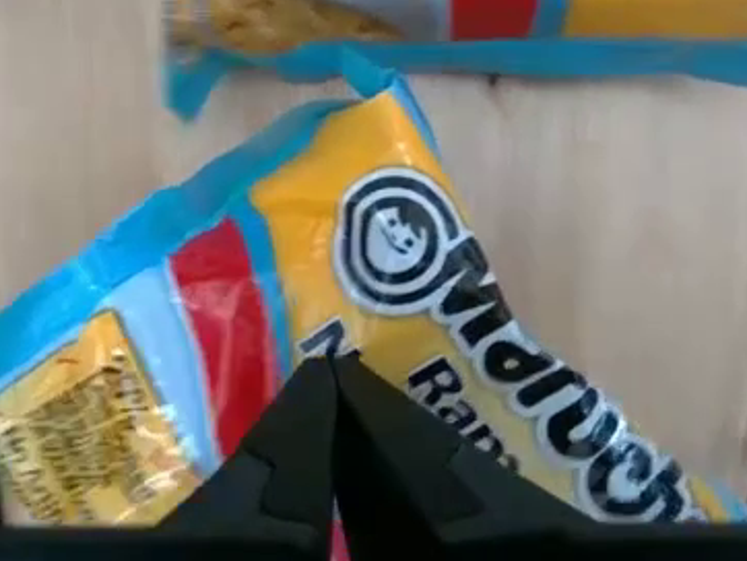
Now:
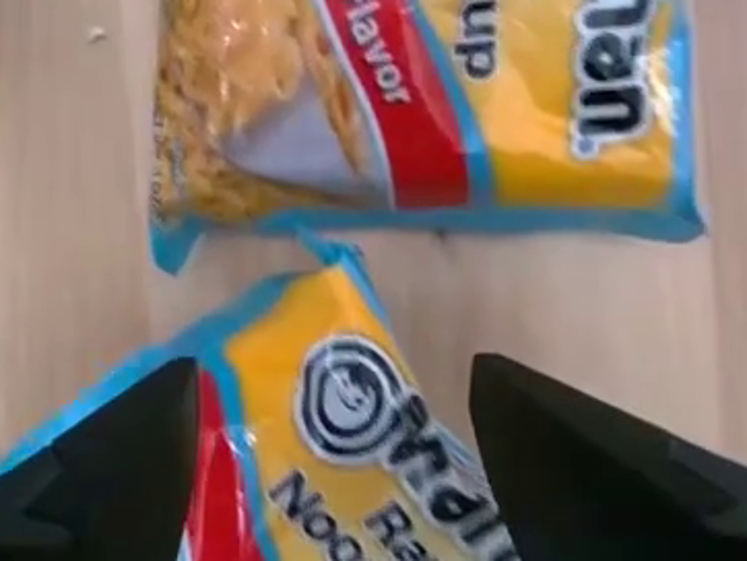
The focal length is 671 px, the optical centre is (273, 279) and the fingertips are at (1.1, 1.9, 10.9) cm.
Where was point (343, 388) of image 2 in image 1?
[391, 229]
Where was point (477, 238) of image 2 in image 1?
[534, 86]
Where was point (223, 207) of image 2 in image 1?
[247, 34]
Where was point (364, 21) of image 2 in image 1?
out of view
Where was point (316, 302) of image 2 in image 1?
[361, 133]
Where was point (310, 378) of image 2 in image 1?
[352, 217]
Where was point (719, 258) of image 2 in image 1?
out of view
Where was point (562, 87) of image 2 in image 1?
out of view
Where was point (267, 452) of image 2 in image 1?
[300, 300]
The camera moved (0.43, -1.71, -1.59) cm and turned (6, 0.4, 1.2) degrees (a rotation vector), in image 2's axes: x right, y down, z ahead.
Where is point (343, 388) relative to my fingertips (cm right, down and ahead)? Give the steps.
Match in image 1: (391, 229)
Lens distortion: small
Without the rotation = (391, 229) rotated by (-6, -0.4, -1.2) degrees = (386, 297)
Disparity in y = 297 - 388 = -91 px
Pixels from centre = 297 - 279 = 18 px
Depth = (focal length * move down - pixels from centre * move ahead) / disparity = (671 * (-1.71) - 18 * (-1.59)) / (-91) = (-1147.41 - (-28.62)) / (-91) = -1118.79 / (-91) = 12.3 cm
Right of the camera = (x - centre x) * depth / focal length = (343 - 273) * 12.3 / 671 = 1.3 cm
Down from the camera = (y - centre y) * depth / focal length = (388 - 279) * 12.3 / 671 = 2.0 cm
From the fingertips = (right, down, depth) - fingertips = (1.3, 2.0, 12.3) - (1.1, 1.9, 10.9) = (0.2, 0.1, 1.4) cm
Between the fingers? maybe
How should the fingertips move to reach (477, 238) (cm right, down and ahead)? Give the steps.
Match in image 1: (534, 86)
Lens distortion: small
Without the rotation = (534, 86) rotated by (-6, -0.4, -1.2) degrees = (519, 155)
Disparity in y = 155 - 238 = -83 px
Pixels from centre = 155 - 279 = -124 px
Depth = (focal length * move down - pixels from centre * move ahead) / disparity = (671 * (-1.71) - (-124) * (-1.59)) / (-83) = (-1147.41 - 197.16) / (-83) = -1344.57 / (-83) = 16.2 cm
Right of the camera = (x - centre x) * depth / focal length = (477 - 273) * 16.2 / 671 = 4.9 cm
Down from the camera = (y - centre y) * depth / focal length = (238 - 279) * 16.2 / 671 = -1.0 cm
From the fingertips = (right, down, depth) - fingertips = (4.9, -1.0, 16.2) - (1.1, 1.9, 10.9) = (3.8, -2.9, 5.3) cm
Between the fingers? no
